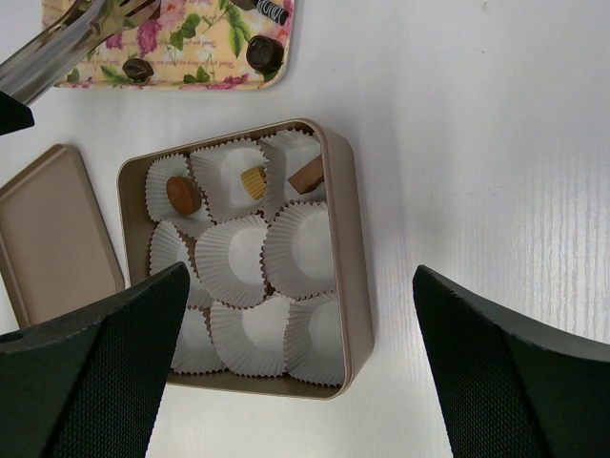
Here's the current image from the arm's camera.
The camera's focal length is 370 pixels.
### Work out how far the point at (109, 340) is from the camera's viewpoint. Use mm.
Approximately 90 mm

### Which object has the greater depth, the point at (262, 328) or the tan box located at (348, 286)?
The point at (262, 328)

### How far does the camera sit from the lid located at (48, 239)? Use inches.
Approximately 17.2 in

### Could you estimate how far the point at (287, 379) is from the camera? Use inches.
Approximately 11.1 in

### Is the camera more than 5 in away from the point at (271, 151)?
Yes

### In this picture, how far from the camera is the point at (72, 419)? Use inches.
Approximately 3.0 in

